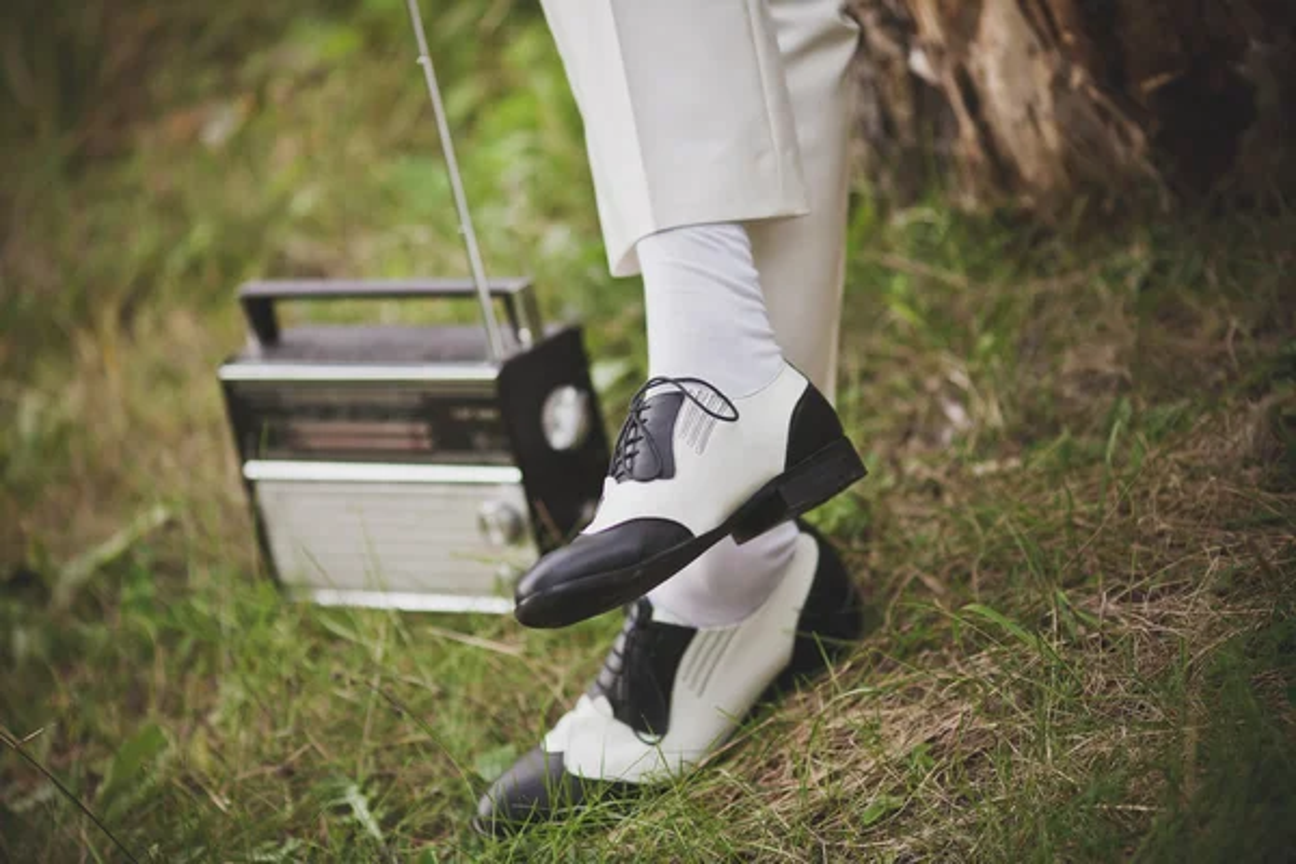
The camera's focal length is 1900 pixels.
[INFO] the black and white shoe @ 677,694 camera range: 133 cm
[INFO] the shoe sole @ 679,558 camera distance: 119 cm
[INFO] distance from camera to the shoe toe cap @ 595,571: 117 cm
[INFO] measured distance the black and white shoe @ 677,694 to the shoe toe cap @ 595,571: 20 cm
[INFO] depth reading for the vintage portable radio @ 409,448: 165 cm
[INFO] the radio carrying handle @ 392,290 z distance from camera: 162 cm
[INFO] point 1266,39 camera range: 152 cm
